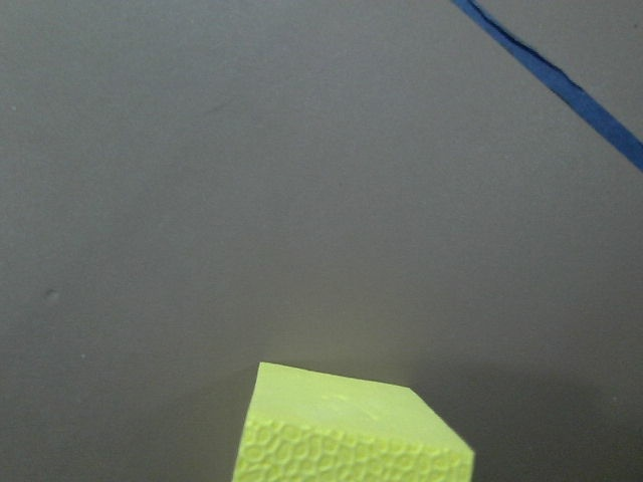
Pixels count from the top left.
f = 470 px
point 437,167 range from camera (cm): 18.5
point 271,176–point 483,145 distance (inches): 3.4
